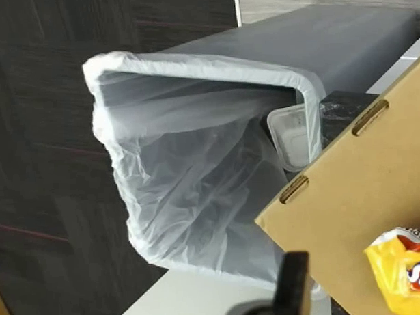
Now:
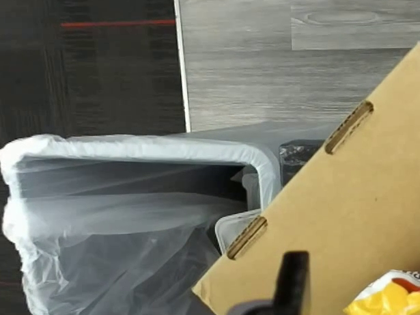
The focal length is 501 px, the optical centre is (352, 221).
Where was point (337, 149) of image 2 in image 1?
[360, 133]
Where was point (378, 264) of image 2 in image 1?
[390, 215]
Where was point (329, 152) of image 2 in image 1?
[355, 133]
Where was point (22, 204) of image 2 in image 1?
[106, 112]
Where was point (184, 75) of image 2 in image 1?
out of view
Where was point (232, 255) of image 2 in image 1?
[283, 200]
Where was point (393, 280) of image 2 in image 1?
[397, 236]
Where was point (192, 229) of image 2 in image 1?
[247, 122]
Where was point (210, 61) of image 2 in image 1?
out of view
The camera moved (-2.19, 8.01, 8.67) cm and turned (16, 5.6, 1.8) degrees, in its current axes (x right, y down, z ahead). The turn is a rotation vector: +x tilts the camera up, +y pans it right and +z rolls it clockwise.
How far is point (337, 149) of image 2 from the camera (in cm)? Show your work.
Same point in image 1: (360, 133)
Lens distortion: small
Corrected for the turn = (360, 133) rotated by (-16, -5.6, -1.8) degrees = (310, 275)
Shift in y = 275 - 149 = 126 px
Pixels from centre = 275 - 221 = 54 px
Depth = (focal length * move down - pixels from centre * move ahead) / shift = (501 * 8.01 - 54 * 8.67) / 126 = (4013.01 - 468.18) / 126 = 3544.83 / 126 = 28.1 cm
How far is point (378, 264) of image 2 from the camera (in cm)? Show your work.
Same point in image 1: (390, 215)
Lens distortion: small
Corrected for the turn = (390, 215) rotated by (-16, -5.6, -1.8) degrees = (343, 358)
Shift in y = 358 - 264 = 94 px
Pixels from centre = 358 - 221 = 137 px
Depth = (focal length * move down - pixels from centre * move ahead) / shift = (501 * 8.01 - 137 * 8.67) / 94 = (4013.01 - 1187.79) / 94 = 2825.22 / 94 = 30.1 cm
